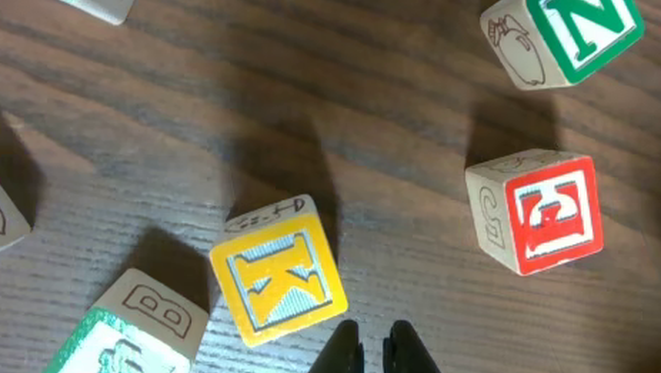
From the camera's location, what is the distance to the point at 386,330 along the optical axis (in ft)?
0.54

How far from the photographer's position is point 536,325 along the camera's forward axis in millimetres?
169

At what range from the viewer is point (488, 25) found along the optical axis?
5.75 inches

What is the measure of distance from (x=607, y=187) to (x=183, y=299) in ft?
0.51

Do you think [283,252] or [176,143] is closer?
[283,252]

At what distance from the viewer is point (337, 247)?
15.7 centimetres

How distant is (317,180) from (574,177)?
0.259 feet

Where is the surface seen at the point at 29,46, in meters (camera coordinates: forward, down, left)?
(0.140, -0.040, 0.086)

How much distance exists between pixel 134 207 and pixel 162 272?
0.02m

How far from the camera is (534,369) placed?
17.2cm

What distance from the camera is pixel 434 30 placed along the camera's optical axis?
0.15 metres

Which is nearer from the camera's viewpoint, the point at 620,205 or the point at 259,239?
the point at 259,239

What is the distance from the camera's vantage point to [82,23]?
14.0cm

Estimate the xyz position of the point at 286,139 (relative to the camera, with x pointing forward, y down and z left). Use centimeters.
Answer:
(15.1, -1.5, 1.4)

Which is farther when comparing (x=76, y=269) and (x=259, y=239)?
(x=76, y=269)

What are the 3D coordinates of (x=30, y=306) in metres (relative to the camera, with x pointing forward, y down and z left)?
(0.151, 0.037, 0.092)

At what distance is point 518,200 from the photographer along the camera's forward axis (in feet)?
0.42

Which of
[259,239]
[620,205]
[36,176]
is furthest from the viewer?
[620,205]

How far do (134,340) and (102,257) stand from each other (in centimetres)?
3.7

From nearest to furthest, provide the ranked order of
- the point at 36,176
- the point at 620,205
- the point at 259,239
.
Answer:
the point at 259,239
the point at 36,176
the point at 620,205

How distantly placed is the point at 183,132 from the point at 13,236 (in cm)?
5.4

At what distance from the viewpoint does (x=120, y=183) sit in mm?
148

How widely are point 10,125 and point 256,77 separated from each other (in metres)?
0.07
